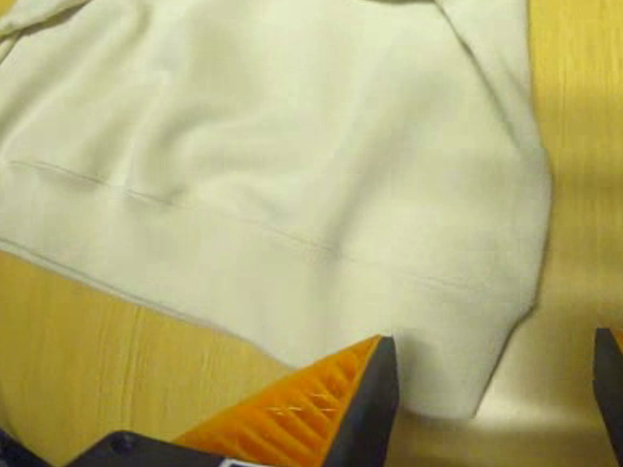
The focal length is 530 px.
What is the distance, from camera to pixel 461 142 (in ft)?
0.63

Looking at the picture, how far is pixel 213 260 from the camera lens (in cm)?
21.7

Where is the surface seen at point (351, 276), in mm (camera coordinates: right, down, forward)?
(14, 18, 192)

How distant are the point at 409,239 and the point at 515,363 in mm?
63

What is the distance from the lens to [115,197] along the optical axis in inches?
9.63

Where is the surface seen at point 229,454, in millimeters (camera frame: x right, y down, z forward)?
(-22, 55, 104)

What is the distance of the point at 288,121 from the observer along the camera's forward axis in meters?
0.23

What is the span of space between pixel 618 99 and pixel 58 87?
0.32 metres

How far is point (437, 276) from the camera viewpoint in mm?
180

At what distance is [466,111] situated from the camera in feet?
0.64

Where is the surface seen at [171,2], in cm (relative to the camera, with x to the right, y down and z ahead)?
(-9.8, -15.0, 28.8)

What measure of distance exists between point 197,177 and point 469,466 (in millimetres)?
170

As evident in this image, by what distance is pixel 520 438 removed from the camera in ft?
0.51

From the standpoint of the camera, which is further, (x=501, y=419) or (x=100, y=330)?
(x=100, y=330)

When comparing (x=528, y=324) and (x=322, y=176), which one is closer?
(x=528, y=324)

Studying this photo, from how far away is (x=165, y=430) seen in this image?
0.673 feet

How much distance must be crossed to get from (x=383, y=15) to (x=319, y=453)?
0.21 metres

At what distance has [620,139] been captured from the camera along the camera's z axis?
0.17 metres

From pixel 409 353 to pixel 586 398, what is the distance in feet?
0.21

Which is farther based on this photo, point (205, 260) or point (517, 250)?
point (205, 260)

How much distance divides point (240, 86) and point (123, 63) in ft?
0.31
